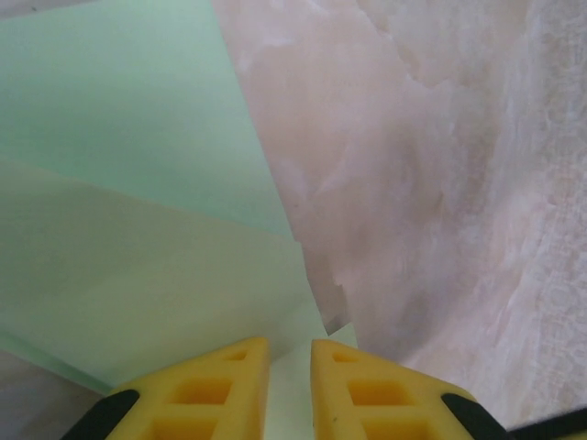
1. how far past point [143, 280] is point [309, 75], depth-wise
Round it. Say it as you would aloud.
Two centimetres.
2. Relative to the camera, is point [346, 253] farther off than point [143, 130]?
Yes.
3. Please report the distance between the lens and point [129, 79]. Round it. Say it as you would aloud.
Seven centimetres.
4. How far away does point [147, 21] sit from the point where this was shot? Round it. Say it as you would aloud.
Seven centimetres.
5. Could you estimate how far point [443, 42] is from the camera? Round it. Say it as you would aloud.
Fourteen centimetres.
